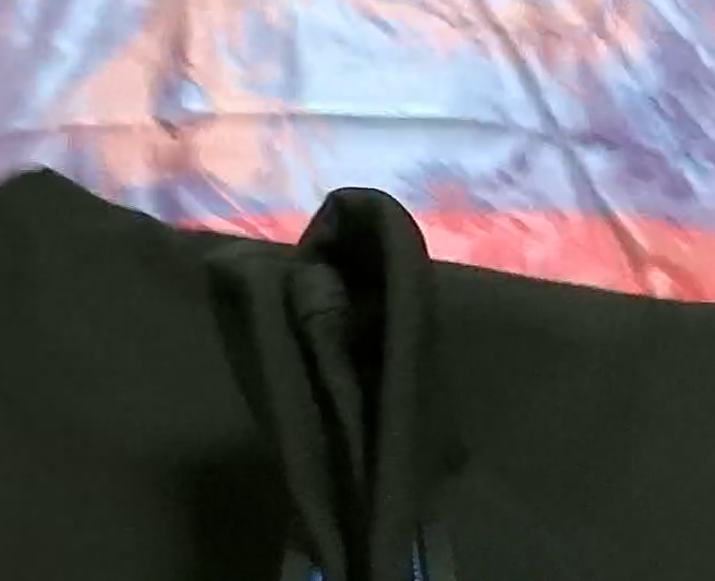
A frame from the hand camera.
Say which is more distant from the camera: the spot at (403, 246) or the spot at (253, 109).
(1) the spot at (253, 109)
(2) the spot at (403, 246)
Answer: (1) the spot at (253, 109)
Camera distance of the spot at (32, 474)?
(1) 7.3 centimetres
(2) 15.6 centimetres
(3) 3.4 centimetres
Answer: (2) 15.6 centimetres
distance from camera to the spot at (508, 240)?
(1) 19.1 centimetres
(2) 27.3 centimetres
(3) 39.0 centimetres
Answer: (2) 27.3 centimetres
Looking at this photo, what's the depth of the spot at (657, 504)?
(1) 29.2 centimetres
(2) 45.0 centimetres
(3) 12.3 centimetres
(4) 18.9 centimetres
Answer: (4) 18.9 centimetres
